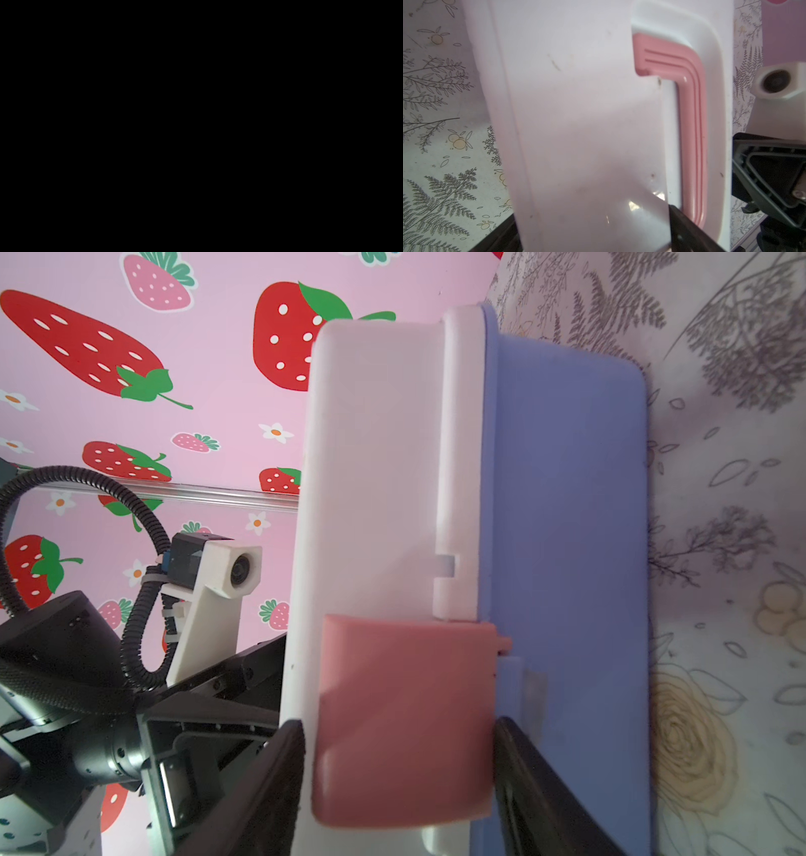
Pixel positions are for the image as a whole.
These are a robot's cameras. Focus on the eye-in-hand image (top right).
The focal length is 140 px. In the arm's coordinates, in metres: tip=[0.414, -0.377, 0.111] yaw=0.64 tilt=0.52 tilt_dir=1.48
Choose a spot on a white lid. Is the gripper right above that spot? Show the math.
White lid: pixel (577, 109)
Spot straight below the gripper: (570, 164)
Offset right in the image: about -0.019 m, ignoring height (the point only appears right of the landing spot because of the viewpoint)
Offset up in the image: about 0.063 m
Image right, in the arm's axes = (cos(yaw), sin(yaw)) = (cos(0.64), sin(0.64)) = (0.802, 0.597)
Image up, in the arm's axes = (-sin(yaw), cos(yaw)) = (-0.597, 0.802)
Move = offset right * image right + offset up * image up = -0.019 * (0.802, 0.597) + 0.063 * (-0.597, 0.802) = (-0.053, 0.039) m
Goal = tip + move = (0.414, -0.377) + (-0.053, 0.039) = (0.361, -0.338) m
Length of the move = sqrt((-0.053)^2 + 0.039^2) = 0.066 m
Lined up (within 0.02 m)? 0.066 >= 0.02, so no
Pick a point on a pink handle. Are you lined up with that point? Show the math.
Pink handle: pixel (693, 130)
Spot straight below the gripper: (570, 164)
Offset right in the image: about 0.050 m
Offset up in the image: about 0.052 m
Image right, in the arm's axes = (cos(yaw), sin(yaw)) = (cos(0.64), sin(0.64)) = (0.802, 0.597)
Image up, in the arm's axes = (-sin(yaw), cos(yaw)) = (-0.597, 0.802)
Move = offset right * image right + offset up * image up = 0.050 * (0.802, 0.597) + 0.052 * (-0.597, 0.802) = (0.009, 0.072) m
Goal = tip + move = (0.414, -0.377) + (0.009, 0.072) = (0.423, -0.305) m
Length of the move = sqrt(0.009^2 + 0.072^2) = 0.073 m
Lined up (within 0.02 m)? 0.073 >= 0.02, so no
